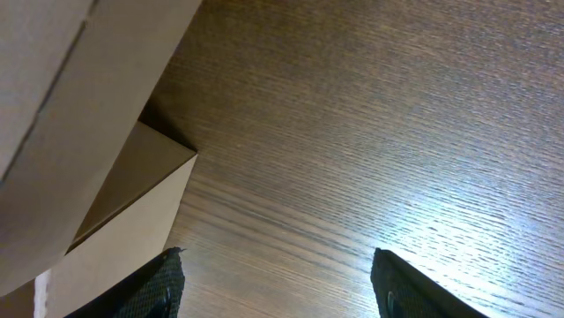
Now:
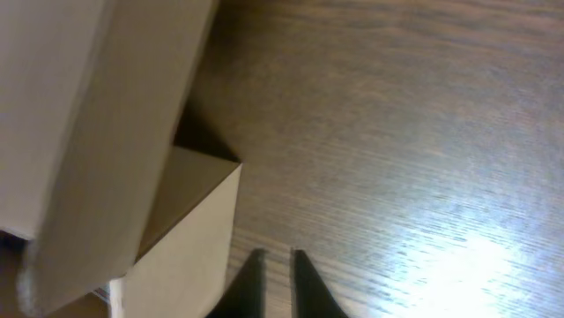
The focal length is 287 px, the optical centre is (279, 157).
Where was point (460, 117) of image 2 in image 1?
[522, 82]
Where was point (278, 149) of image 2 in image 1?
[311, 110]
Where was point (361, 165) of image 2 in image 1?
[403, 132]
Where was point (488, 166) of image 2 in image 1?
[544, 137]
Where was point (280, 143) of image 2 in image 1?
[315, 104]
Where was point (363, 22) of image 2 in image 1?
out of view
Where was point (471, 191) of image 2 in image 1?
[519, 164]
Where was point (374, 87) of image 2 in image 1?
[430, 43]
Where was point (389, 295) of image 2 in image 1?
hidden
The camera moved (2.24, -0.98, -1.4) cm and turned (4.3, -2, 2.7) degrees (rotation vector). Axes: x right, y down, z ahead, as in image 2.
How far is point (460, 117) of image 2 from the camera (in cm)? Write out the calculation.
Same point in image 1: (522, 82)
Lens distortion: small
With the camera's turn undone = (522, 82) rotated by (-4.3, 2, -2.7) degrees = (532, 91)
Disparity in x = 532 - 460 = 72 px
Pixels from centre = 532 - 279 = 253 px
Depth = (focal length * move right - pixels from centre * move ahead) / disparity = (287 * 2.24 - 253 * (-1.4)) / 72 = (642.88 - (-354.2)) / 72 = 997.08 / 72 = 13.8 cm
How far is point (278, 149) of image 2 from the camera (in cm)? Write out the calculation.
Same point in image 1: (311, 110)
Lens distortion: small
With the camera's turn undone = (311, 110) rotated by (-4.3, 2, -2.7) degrees = (319, 130)
Disparity in x = 319 - 278 = 41 px
Pixels from centre = 319 - 279 = 40 px
Depth = (focal length * move right - pixels from centre * move ahead) / disparity = (287 * 2.24 - 40 * (-1.4)) / 41 = (642.88 - (-56)) / 41 = 698.88 / 41 = 17.0 cm
